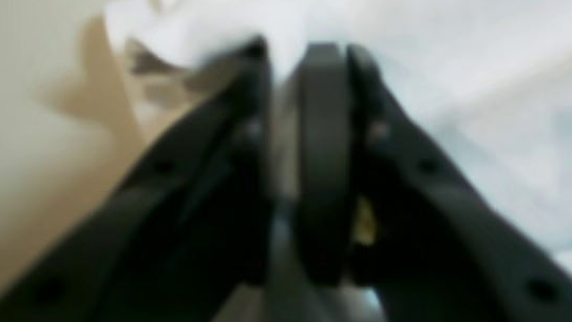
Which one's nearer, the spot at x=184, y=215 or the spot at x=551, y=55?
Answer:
The spot at x=184, y=215
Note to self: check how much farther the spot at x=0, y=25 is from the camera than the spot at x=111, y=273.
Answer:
About 7.2 cm
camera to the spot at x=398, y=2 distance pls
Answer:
About 12.8 cm
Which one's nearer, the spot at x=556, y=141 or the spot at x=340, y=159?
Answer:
The spot at x=340, y=159
